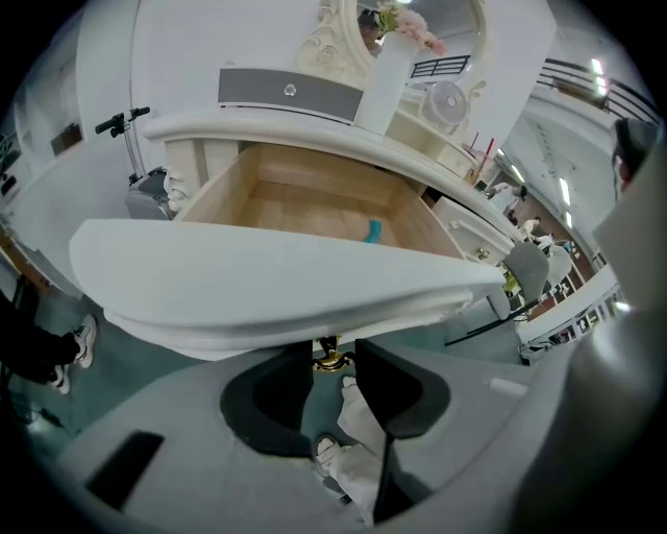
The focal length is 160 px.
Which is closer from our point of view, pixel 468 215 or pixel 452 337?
pixel 468 215

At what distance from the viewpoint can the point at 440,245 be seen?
0.209m

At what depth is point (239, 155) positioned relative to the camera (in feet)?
0.572

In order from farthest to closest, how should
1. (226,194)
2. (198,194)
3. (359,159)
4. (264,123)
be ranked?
(359,159), (226,194), (264,123), (198,194)

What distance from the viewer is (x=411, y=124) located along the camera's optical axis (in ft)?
1.179

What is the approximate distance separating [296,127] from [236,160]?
9.0 cm

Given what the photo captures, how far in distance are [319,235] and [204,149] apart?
0.240m

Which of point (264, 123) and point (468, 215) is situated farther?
point (468, 215)

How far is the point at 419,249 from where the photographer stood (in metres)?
0.245

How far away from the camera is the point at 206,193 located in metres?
0.119

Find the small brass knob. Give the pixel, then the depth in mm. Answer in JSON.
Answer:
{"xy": [331, 361], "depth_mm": 94}

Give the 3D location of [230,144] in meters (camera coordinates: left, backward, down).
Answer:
(0.157, -0.181, -0.183)

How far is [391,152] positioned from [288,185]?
197mm

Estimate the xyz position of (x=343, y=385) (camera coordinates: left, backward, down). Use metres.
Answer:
(-0.046, -0.608, 0.552)

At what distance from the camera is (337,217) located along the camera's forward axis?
27.4cm

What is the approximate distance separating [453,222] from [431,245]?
0.333 feet

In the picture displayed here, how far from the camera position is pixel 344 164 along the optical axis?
10.45 inches

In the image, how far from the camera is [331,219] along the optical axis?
26.6 cm
